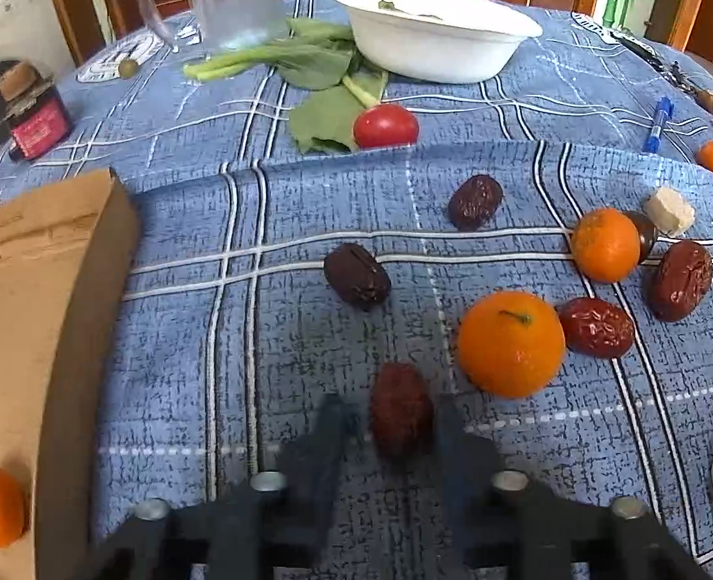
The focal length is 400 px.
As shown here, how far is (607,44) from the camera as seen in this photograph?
31.5 cm

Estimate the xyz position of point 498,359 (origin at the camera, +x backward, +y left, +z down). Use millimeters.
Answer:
(-110, -42, 20)

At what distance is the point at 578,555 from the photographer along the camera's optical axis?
5.7cm

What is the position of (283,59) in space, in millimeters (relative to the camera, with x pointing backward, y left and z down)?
(-257, 58, -172)

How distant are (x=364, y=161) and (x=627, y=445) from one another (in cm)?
16.8

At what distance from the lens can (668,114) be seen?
0.764 ft

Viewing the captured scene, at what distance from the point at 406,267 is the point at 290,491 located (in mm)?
102

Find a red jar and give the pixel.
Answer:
(36, 116)

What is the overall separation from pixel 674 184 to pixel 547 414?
18.2cm

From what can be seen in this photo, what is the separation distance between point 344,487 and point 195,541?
0.058 metres

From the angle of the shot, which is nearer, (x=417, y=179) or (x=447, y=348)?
(x=447, y=348)

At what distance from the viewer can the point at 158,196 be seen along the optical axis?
0.599ft

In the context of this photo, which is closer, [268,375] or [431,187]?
[268,375]

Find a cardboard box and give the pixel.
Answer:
(90, 230)

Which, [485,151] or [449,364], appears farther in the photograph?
[485,151]

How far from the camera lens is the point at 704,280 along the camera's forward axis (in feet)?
0.410

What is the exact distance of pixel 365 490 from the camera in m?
0.111

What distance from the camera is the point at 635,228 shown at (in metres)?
0.133

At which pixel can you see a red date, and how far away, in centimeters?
(401, 418), 11.1 centimeters

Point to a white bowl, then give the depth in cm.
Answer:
(493, 38), 19.5 cm

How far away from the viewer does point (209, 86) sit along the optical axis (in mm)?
265
